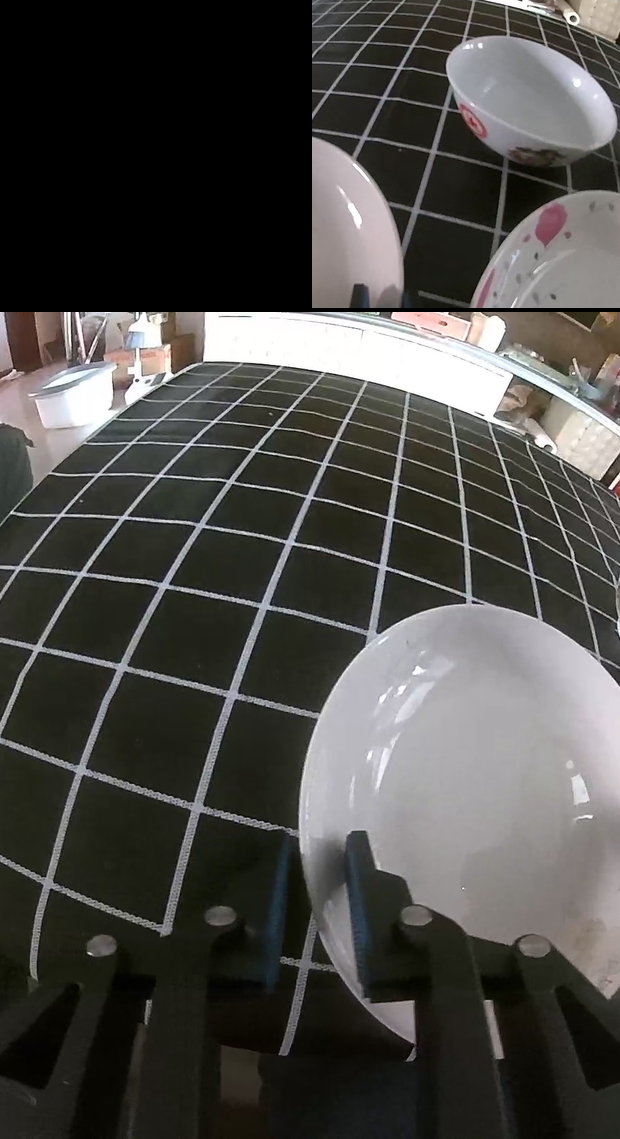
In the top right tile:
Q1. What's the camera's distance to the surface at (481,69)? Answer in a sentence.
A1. The camera sees the surface at (481,69) at a depth of 19.7 cm.

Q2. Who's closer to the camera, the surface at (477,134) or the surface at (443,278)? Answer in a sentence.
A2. In this photo, of the surface at (477,134) and the surface at (443,278), the one closer to the camera is the surface at (443,278).

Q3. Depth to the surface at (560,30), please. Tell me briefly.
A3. The surface at (560,30) is at a depth of 39.7 cm.

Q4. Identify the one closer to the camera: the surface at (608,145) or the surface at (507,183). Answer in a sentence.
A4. Between the surface at (608,145) and the surface at (507,183), the one more in the foreground is the surface at (507,183).

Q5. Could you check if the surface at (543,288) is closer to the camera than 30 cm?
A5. yes

